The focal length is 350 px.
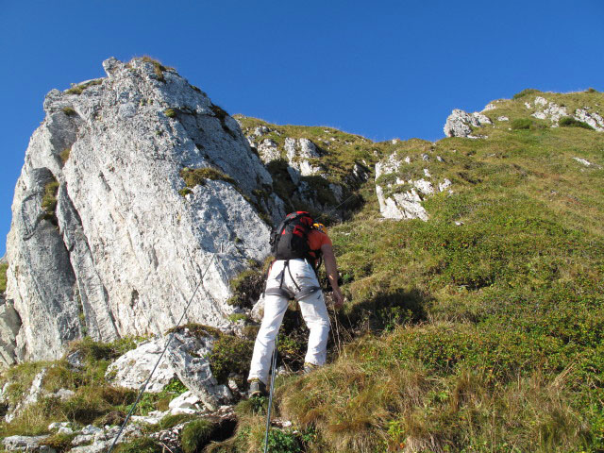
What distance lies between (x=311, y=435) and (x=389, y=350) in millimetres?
1989

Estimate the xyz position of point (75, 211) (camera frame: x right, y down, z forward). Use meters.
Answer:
(-11.68, -0.76, 18.17)

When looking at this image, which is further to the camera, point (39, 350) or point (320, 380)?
point (39, 350)

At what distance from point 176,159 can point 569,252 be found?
48.8 feet

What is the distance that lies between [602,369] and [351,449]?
12.7 ft

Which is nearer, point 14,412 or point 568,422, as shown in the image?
point 568,422

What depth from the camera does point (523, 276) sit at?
9.41 metres

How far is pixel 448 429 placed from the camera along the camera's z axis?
4367mm

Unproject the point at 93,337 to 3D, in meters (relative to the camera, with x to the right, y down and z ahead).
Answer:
(-9.12, 4.86, 15.41)

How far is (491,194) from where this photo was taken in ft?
53.6

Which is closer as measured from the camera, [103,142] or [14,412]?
[14,412]

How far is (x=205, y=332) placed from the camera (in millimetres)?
7938

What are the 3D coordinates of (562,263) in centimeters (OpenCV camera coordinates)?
(729, 104, 982)

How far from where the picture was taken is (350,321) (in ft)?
27.0

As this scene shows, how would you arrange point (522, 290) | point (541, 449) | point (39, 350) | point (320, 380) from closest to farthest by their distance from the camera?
point (541, 449)
point (320, 380)
point (522, 290)
point (39, 350)

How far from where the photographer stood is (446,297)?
344 inches

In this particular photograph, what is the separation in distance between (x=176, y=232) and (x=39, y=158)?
43.8 feet

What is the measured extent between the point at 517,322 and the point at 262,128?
100 feet

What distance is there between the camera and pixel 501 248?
10758mm

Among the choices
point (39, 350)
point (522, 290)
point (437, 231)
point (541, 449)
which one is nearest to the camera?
point (541, 449)

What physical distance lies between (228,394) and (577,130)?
130 ft

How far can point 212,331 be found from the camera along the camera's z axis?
813 cm

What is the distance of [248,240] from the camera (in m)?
12.8
